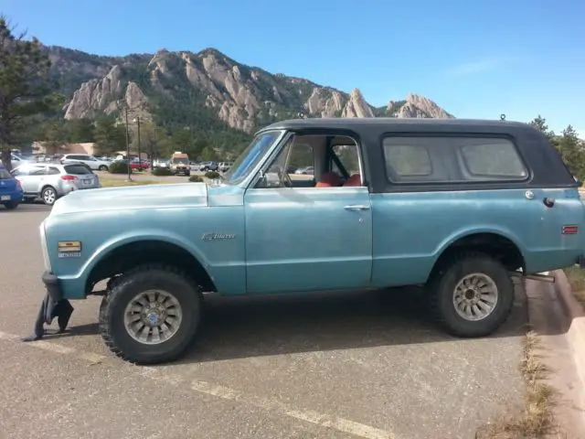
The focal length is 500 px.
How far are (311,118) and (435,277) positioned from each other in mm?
1952

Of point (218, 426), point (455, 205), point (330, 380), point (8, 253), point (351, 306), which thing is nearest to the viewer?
point (218, 426)

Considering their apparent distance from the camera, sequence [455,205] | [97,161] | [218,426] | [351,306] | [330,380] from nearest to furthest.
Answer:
[218,426] < [330,380] < [455,205] < [351,306] < [97,161]

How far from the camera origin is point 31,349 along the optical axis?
14.8 feet

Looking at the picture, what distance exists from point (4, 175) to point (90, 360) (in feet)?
51.7

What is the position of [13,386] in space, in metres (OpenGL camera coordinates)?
(-2.12, -1.27, -3.80)

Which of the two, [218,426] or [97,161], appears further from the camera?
[97,161]

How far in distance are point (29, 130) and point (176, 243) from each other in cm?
3701

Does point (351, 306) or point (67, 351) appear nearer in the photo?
point (67, 351)

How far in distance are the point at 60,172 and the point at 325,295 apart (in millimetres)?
16748

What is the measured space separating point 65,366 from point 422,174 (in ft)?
11.8

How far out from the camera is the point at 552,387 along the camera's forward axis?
377 cm

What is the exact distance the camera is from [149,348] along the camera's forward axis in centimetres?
419

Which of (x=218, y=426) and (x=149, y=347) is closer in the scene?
(x=218, y=426)

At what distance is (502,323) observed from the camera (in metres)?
4.89

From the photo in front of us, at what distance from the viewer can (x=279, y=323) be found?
208 inches

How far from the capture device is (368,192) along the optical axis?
4559 millimetres

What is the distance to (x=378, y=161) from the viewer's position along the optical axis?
4.66m

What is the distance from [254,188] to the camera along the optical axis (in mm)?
4402

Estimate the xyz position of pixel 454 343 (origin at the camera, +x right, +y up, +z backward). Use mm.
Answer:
(1529, -1167, -4715)

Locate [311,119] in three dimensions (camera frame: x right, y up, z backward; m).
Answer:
(0.18, 0.95, -4.73)

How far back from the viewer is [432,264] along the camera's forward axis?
4.69m

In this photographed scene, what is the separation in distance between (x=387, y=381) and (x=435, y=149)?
7.36ft
